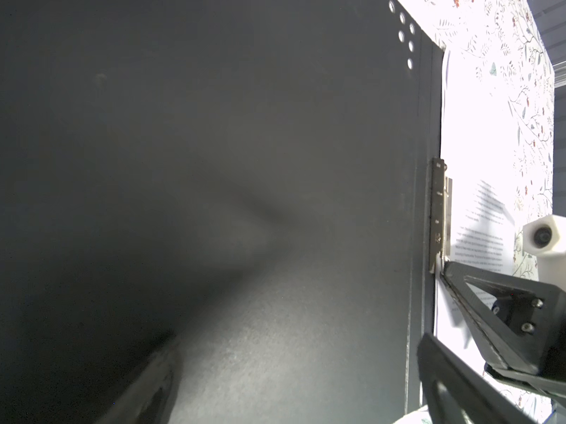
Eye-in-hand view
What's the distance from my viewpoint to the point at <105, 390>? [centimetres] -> 8.6
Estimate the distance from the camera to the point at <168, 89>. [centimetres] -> 9.8
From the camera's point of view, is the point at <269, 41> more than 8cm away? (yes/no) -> yes
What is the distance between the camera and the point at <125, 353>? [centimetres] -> 9.0
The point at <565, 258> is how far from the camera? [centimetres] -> 18.4
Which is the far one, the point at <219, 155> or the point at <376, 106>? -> point at <376, 106>
